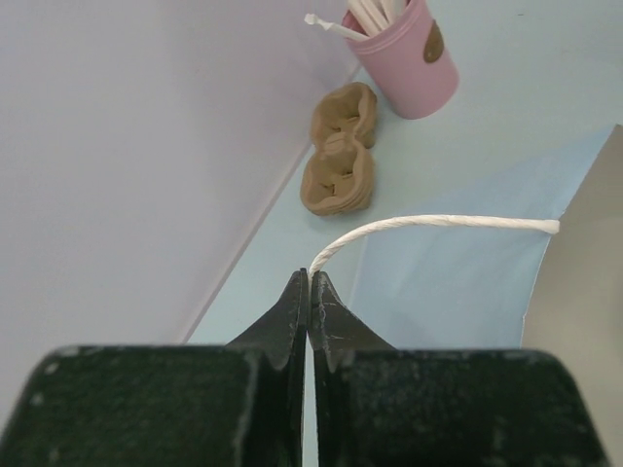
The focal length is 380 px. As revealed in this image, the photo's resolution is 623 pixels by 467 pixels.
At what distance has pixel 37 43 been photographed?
1.405ft

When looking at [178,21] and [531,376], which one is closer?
[531,376]

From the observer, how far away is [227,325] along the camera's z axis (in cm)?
63.6

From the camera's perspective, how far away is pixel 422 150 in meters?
0.532

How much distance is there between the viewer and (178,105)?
0.550 metres

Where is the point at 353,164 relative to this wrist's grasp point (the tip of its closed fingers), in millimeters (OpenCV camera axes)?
(55, -115, 368)

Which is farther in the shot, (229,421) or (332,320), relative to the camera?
(332,320)

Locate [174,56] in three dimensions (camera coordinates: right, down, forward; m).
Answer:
(-0.194, -0.248, 0.521)

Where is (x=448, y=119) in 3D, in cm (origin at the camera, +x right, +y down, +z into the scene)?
(18.5, -16.3, 52.6)

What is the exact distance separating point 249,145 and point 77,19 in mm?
282

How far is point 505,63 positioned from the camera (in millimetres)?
506

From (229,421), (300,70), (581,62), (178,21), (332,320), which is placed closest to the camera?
(229,421)

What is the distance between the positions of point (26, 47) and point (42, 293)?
1.042ft

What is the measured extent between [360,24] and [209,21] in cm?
21.2

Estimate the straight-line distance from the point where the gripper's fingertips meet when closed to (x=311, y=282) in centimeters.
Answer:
1.8

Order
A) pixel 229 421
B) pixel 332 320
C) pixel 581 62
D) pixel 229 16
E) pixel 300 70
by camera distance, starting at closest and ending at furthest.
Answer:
pixel 229 421, pixel 332 320, pixel 581 62, pixel 229 16, pixel 300 70

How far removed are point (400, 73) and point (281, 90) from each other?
0.747 ft

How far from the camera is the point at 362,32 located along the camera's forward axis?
521mm

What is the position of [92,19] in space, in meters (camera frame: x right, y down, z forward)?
(-0.266, -0.259, 0.451)

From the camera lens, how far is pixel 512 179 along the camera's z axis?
17.27 inches

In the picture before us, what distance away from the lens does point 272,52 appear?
607 mm

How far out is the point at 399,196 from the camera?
20.70 inches

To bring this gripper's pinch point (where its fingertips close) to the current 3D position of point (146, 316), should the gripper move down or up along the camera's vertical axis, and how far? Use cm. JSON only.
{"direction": "down", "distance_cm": 12.0}

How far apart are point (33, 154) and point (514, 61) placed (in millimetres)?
626

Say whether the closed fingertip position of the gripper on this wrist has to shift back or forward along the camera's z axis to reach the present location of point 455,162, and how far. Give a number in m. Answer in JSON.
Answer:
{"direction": "forward", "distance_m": 0.344}

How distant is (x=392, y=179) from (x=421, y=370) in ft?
1.738

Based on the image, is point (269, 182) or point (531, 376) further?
point (269, 182)
